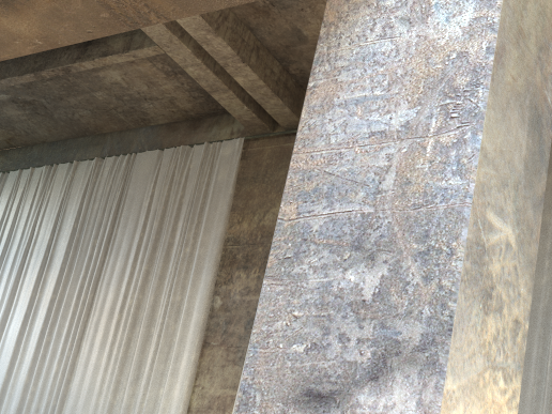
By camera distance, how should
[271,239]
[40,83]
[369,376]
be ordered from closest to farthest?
[369,376] → [271,239] → [40,83]

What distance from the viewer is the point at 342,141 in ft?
10.7

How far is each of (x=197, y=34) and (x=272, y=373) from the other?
11.6 meters

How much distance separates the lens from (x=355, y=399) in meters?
2.75

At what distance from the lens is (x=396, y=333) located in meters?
2.79

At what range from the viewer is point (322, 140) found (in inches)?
131

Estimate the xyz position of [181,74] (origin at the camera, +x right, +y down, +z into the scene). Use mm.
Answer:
(-1576, -2197, 16261)

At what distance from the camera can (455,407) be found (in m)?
2.68

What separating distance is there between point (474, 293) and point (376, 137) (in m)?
0.66

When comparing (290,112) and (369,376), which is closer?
(369,376)

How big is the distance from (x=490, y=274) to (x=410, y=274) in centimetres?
29

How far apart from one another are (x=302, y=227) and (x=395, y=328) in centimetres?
56

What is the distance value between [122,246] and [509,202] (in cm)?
1406

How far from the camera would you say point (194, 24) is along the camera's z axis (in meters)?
13.9

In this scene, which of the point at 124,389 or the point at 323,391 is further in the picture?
the point at 124,389

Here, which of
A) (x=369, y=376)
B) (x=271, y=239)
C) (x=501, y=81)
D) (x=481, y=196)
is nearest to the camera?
(x=369, y=376)

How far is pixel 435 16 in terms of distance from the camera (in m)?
3.31

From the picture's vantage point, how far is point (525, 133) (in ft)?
10.8

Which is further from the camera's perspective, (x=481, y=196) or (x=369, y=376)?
(x=481, y=196)

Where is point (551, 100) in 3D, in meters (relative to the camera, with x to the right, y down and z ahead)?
(1.04, -0.40, 3.56)

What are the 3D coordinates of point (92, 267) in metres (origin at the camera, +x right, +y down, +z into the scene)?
(-3.25, 1.10, 16.86)

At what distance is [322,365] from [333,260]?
1.19 feet

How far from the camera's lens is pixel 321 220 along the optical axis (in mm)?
3156
